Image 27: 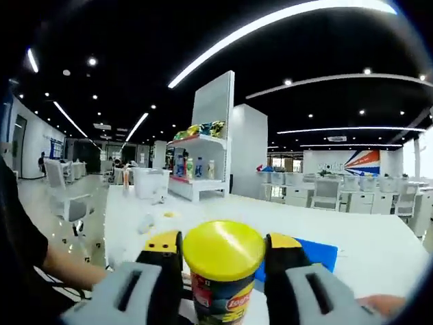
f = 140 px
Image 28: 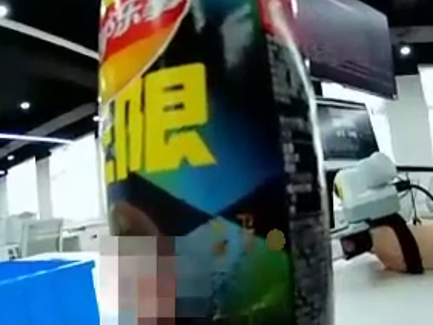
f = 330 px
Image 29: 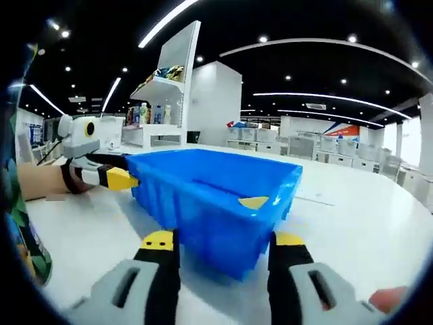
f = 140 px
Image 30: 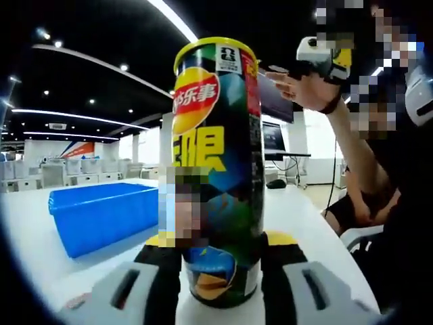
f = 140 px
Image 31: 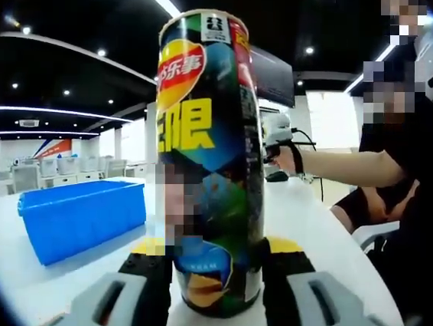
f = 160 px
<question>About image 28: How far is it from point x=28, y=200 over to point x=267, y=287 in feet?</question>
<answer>~21.4 feet</answer>
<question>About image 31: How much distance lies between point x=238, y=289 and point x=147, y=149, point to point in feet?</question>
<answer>~16.3 feet</answer>
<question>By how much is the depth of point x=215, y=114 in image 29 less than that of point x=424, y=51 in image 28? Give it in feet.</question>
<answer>2.8 feet</answer>
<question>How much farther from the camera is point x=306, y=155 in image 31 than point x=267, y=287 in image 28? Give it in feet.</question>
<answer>1.0 feet</answer>
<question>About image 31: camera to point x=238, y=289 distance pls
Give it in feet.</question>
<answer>~0.2 feet</answer>
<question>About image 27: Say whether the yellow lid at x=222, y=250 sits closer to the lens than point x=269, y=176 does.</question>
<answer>yes</answer>
